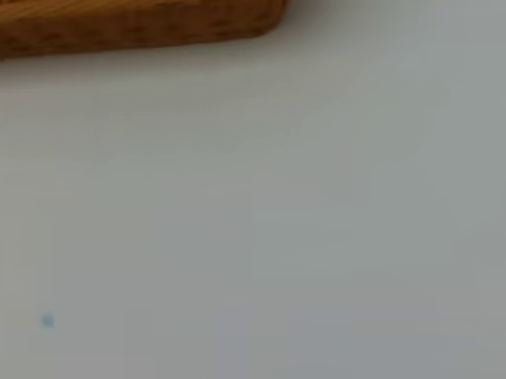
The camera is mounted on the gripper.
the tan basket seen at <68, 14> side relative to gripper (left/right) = Left.
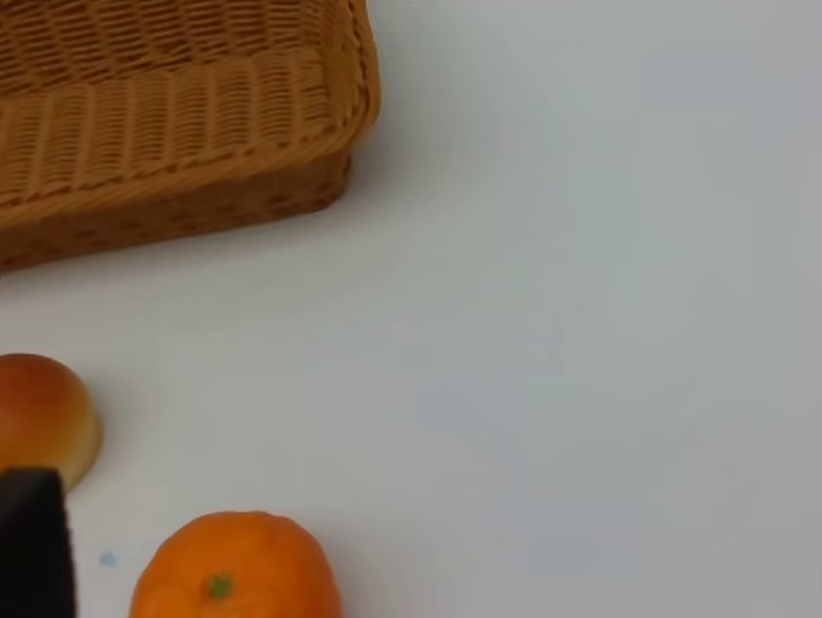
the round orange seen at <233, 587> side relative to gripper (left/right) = Left.
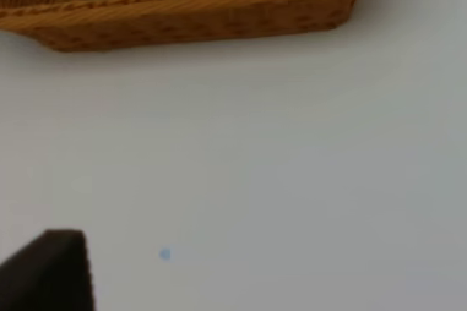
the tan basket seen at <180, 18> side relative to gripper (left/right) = Left.
